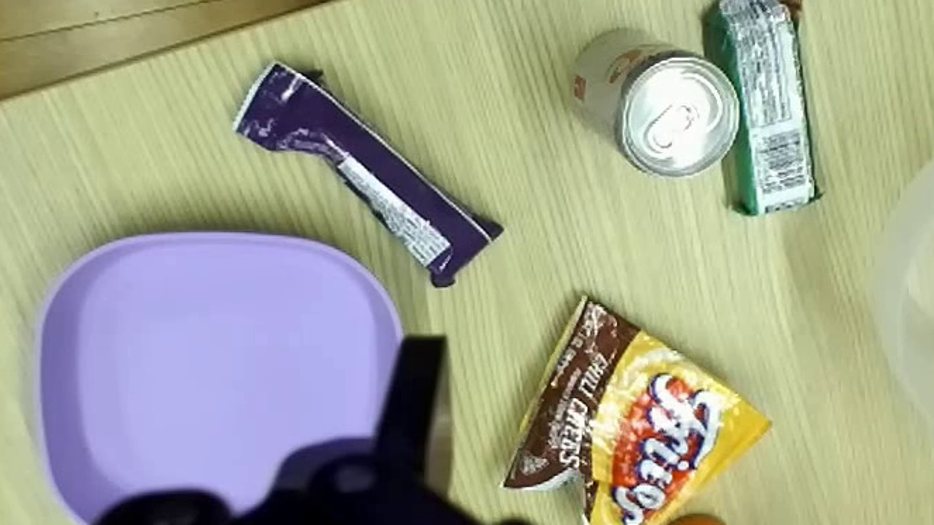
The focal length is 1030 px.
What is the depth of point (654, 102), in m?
0.45
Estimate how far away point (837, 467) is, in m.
0.65
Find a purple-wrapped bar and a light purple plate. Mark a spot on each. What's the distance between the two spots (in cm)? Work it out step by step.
Purple-wrapped bar: pixel (290, 117), depth ~ 50.4 cm
Light purple plate: pixel (216, 332), depth ~ 55.1 cm
Difference across the image ~ 12.1 cm
Depth difference = 55.1 - 50.4 = 4.7 cm
Straight-line distance = sqrt(difference across the image**2 + depth difference**2) = sqrt(12.1**2 + 4.7**2) = 13.0 cm
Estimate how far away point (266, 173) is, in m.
0.53
